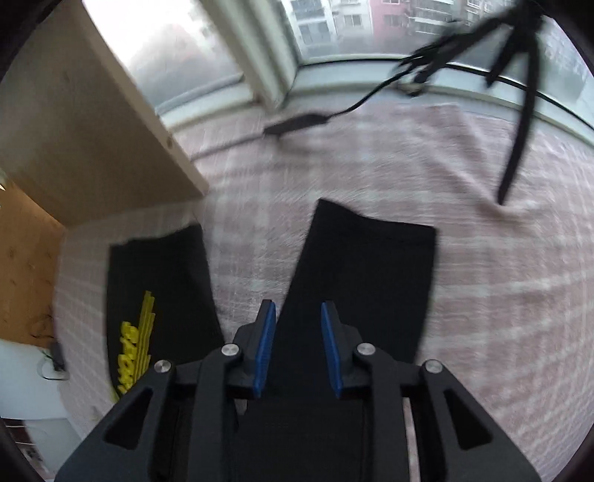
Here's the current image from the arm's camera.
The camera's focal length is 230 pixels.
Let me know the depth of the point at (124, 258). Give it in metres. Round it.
0.25

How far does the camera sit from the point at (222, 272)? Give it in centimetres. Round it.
20

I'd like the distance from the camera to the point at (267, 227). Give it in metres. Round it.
0.20

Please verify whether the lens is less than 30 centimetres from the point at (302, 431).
yes

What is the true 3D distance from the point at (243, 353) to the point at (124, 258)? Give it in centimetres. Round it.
28

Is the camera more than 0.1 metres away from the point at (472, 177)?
yes

